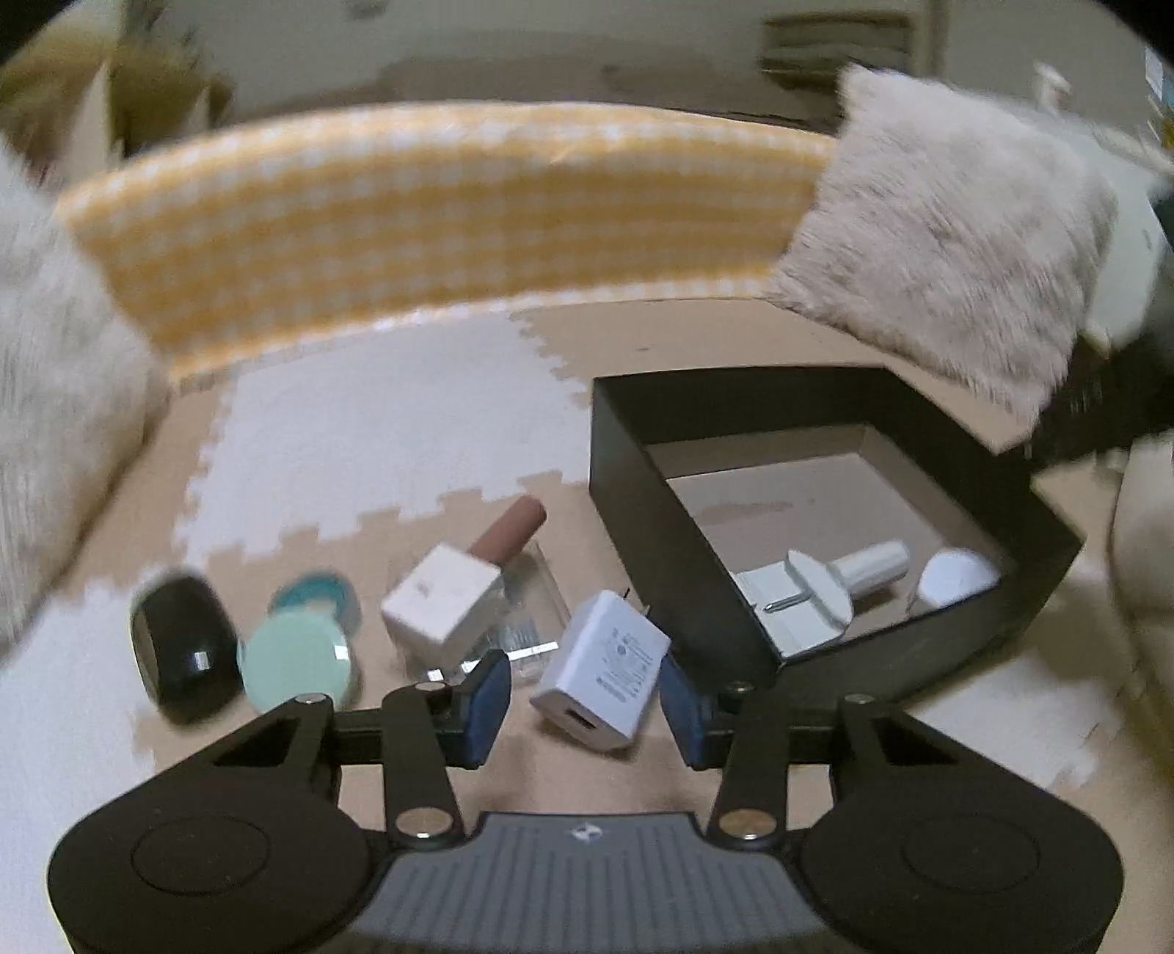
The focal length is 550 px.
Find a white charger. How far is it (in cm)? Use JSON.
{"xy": [600, 671], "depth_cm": 17.9}
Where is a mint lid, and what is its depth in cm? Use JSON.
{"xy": [297, 660], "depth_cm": 18.7}
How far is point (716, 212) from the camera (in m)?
0.509
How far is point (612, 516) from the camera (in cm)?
26.2
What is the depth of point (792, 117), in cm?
143.5
